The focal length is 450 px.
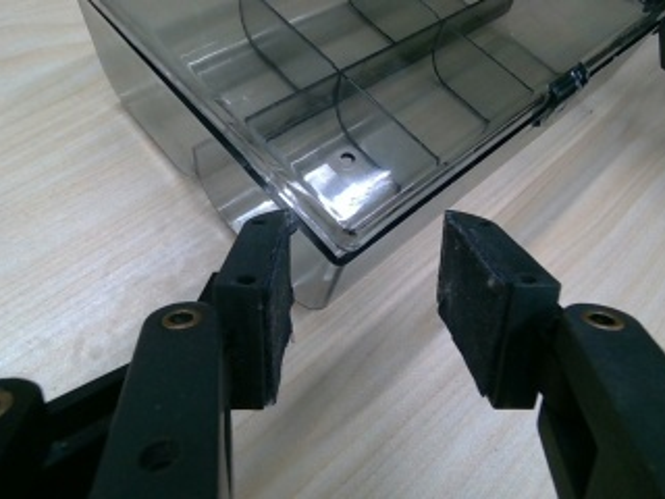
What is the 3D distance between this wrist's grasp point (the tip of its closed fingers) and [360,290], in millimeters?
46

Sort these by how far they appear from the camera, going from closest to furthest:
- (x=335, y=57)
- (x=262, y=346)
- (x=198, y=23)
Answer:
(x=262, y=346) < (x=198, y=23) < (x=335, y=57)

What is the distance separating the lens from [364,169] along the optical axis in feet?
0.58

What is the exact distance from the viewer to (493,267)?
0.257ft

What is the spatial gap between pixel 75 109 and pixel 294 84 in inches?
3.37

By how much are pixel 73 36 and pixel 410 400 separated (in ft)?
0.64

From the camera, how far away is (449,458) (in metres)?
0.14

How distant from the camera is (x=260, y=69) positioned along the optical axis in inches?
7.66

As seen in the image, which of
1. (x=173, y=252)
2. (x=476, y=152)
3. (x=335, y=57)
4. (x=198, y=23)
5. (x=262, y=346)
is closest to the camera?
(x=262, y=346)

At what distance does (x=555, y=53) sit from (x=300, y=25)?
0.12m

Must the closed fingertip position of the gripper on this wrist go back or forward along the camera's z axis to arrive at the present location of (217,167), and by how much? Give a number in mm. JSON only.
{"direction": "forward", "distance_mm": 27}

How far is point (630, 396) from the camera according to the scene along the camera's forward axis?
0.181ft

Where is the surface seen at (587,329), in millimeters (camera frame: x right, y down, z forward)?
(39, 12, 68)

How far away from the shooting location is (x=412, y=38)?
0.18 m

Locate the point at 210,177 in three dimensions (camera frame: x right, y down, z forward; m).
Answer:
(-0.040, -0.023, 0.148)

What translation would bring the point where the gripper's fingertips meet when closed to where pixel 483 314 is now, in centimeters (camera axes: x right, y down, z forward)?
(1.6, 1.0, -3.0)

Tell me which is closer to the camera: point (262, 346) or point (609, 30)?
point (262, 346)

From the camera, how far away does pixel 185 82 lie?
0.12m

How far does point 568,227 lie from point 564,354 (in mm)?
134

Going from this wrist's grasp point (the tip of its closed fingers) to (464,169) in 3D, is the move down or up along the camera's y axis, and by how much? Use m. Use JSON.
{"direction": "up", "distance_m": 0.025}

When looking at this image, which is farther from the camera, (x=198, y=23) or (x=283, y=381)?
(x=198, y=23)

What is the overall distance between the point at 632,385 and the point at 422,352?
95mm

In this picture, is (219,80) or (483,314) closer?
(483,314)

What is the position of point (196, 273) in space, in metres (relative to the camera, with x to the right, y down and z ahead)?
(-0.045, 0.008, 0.149)

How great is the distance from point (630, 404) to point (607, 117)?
0.702 feet

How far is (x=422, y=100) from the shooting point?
202 millimetres

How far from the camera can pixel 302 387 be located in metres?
0.14
